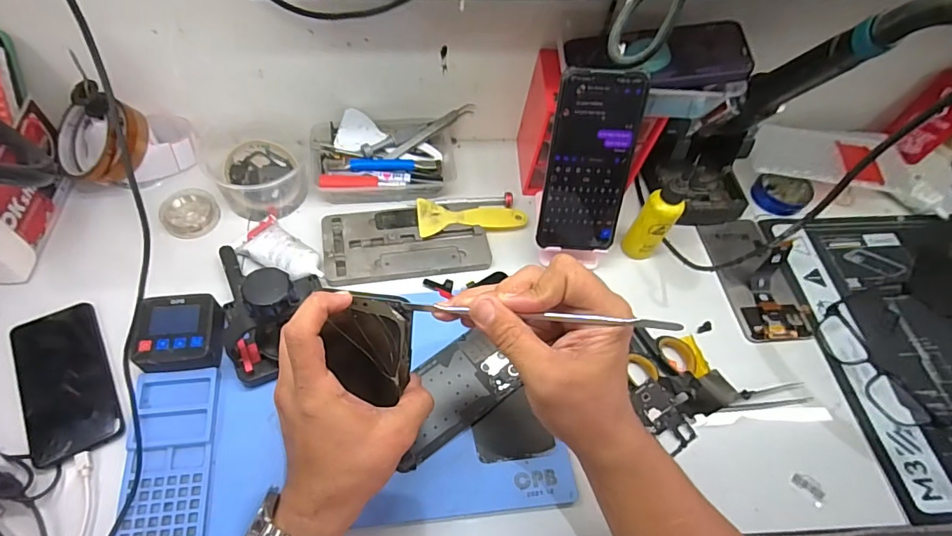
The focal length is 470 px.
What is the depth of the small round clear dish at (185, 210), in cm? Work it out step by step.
Edge pixels: (158, 213), (220, 213)
Actual size ≈ 7.0 cm
Size in the image = 220 - 158 = 62 px
Depth = focal length * actual size / size in the image = 470 * 7.0 / 62 = 53.1 cm
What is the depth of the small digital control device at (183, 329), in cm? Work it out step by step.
Edge pixels: (132, 334), (223, 334)
Actual size ≈ 8.4 cm
Size in the image = 223 - 132 = 91 px
Depth = focal length * actual size / size in the image = 470 * 8.4 / 91 = 43.4 cm
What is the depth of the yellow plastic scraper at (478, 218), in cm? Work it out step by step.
Edge pixels: (417, 224), (527, 215)
Actual size ≈ 12.6 cm
Size in the image = sqrt((527 - 417)^2 + (224 - 215)^2) = 110 px
Depth = focal length * actual size / size in the image = 470 * 12.6 / 110 = 53.8 cm
